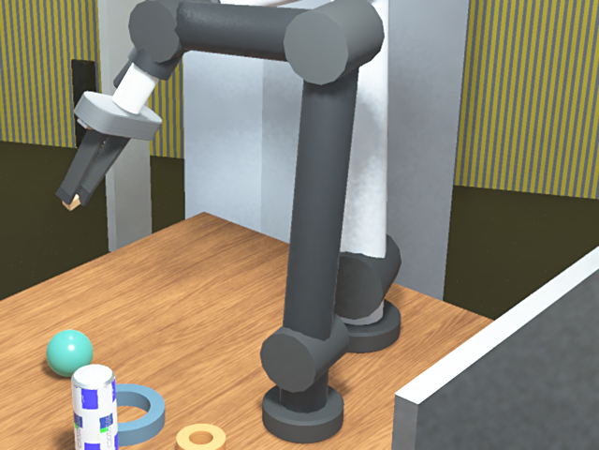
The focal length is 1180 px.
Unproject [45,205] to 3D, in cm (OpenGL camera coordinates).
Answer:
(-92.9, 7.0, -432.8)

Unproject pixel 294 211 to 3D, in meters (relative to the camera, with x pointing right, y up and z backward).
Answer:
(-0.006, 0.017, -1.459)

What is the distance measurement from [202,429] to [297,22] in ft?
1.82

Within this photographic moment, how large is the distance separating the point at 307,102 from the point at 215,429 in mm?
459

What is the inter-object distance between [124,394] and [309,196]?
16.28 inches

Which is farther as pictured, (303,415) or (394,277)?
(394,277)

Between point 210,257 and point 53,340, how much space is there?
44.4 centimetres

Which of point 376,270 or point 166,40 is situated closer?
point 166,40

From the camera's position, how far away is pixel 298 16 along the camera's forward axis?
1.33 metres

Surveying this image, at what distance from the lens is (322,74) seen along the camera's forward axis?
1343mm

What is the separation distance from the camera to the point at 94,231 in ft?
13.59

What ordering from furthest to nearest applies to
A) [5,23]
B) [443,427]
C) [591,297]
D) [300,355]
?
[5,23] → [300,355] → [591,297] → [443,427]

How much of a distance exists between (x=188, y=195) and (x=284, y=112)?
0.34 metres

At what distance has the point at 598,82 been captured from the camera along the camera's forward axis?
4344 mm

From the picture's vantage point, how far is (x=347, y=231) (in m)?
1.73

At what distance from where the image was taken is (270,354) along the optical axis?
1.53m

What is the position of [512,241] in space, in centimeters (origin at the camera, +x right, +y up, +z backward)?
(74.8, -5.8, -415.9)

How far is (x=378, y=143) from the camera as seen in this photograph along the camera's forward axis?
65.88 inches

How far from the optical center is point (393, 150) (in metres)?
3.01

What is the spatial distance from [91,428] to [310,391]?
0.29 meters

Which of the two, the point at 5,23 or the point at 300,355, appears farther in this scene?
the point at 5,23

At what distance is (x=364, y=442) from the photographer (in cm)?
156.7

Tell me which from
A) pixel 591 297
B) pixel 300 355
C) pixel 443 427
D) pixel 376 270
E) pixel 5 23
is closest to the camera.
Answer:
pixel 443 427
